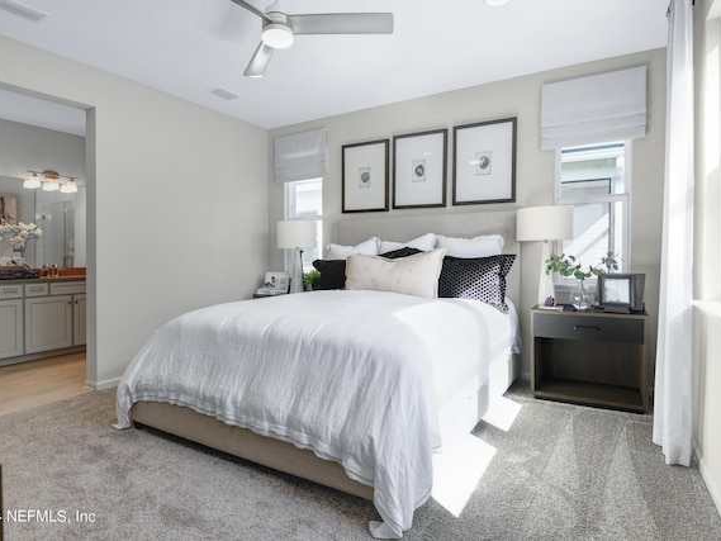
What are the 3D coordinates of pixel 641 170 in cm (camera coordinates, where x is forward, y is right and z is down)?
(325, 210, -75)

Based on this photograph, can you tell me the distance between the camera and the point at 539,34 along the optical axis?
3.02 metres

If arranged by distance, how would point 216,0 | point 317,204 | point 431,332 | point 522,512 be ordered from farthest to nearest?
point 317,204
point 216,0
point 431,332
point 522,512

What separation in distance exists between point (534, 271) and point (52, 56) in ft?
13.4

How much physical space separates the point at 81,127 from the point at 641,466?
237 inches

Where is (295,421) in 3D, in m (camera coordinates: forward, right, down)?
(1.85, -0.27, 0.64)

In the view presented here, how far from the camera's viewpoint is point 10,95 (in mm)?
4025

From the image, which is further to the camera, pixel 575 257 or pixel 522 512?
pixel 575 257

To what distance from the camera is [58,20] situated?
2.83m

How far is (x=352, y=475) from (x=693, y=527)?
4.28 ft

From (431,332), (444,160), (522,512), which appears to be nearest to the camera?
(522,512)

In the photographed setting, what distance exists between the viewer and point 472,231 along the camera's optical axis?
149 inches

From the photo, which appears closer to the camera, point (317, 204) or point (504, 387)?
point (504, 387)

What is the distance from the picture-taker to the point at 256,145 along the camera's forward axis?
16.7ft

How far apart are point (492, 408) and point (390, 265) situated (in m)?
1.21

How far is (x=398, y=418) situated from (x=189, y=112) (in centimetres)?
385

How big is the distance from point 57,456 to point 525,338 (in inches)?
130

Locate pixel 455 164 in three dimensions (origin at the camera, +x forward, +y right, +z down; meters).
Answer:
(4.01, 0.87, -0.98)

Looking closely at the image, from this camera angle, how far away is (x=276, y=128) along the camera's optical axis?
203 inches

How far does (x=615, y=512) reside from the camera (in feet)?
5.76

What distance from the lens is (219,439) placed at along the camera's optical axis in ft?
7.19

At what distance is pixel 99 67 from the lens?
3.52 m

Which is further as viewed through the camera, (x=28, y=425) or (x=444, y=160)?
(x=444, y=160)
